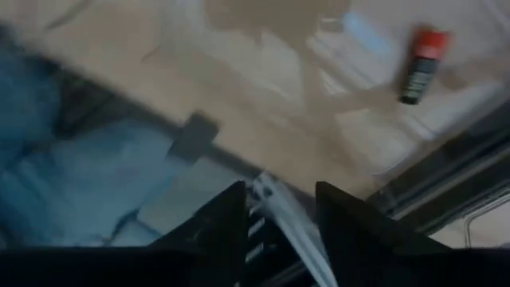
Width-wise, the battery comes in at 1.6 centimeters.
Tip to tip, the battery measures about 5.0 centimeters.
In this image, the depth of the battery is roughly 16.2 centimeters.
